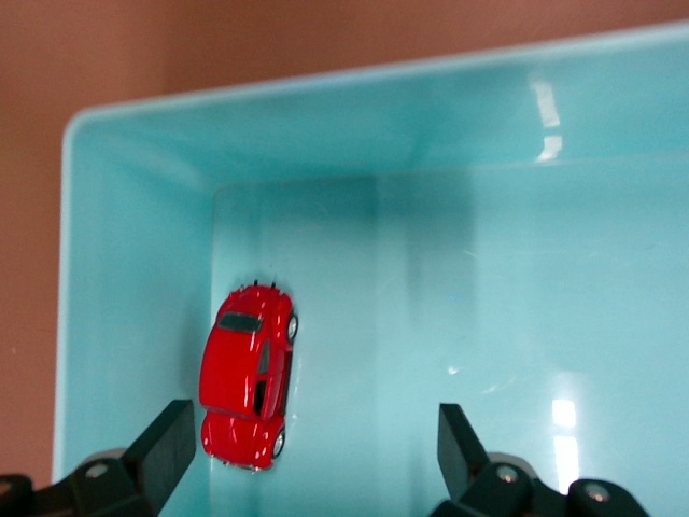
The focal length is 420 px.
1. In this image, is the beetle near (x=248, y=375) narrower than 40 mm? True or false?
False.
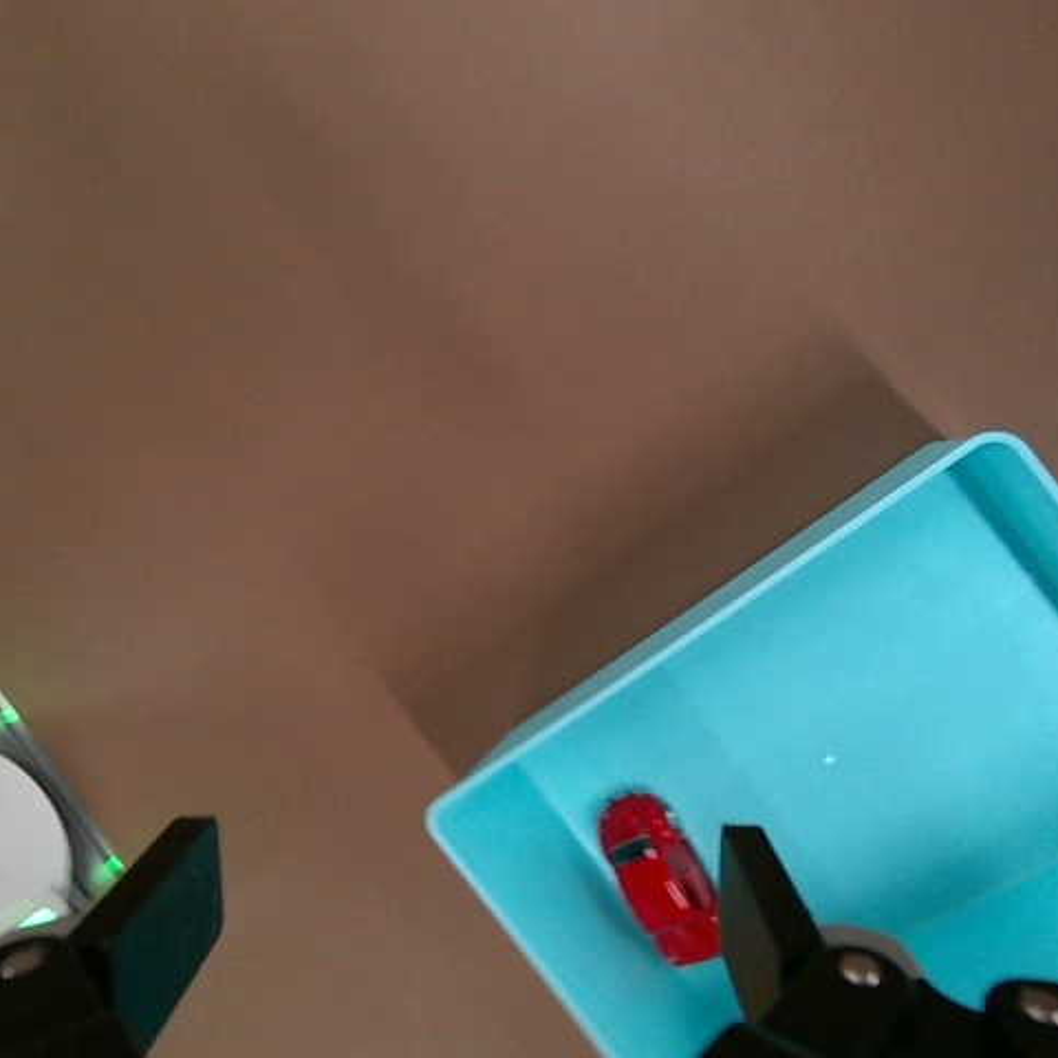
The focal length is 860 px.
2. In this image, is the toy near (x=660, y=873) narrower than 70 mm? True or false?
True.
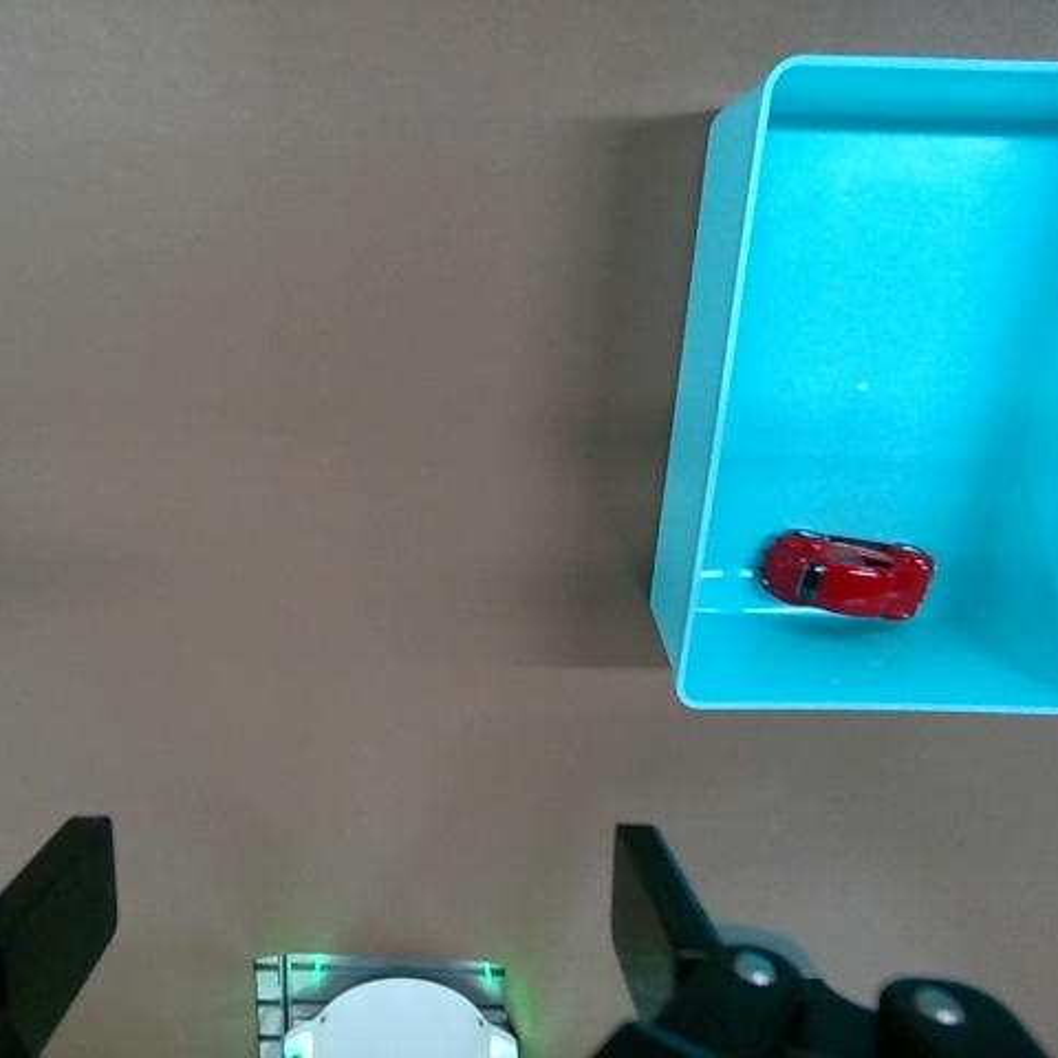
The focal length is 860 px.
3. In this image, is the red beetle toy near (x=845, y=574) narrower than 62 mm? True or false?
True.
